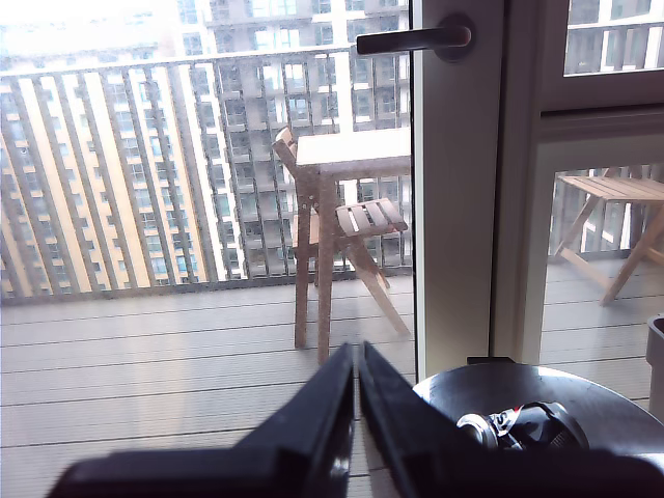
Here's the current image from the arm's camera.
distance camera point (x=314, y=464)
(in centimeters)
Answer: ~7.7 cm
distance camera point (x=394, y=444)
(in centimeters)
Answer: ~8.1 cm
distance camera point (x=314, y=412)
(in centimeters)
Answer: ~9.1 cm
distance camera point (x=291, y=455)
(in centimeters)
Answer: ~6.5 cm
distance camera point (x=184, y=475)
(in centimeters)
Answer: ~5.4 cm
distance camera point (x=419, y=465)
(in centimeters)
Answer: ~6.4 cm
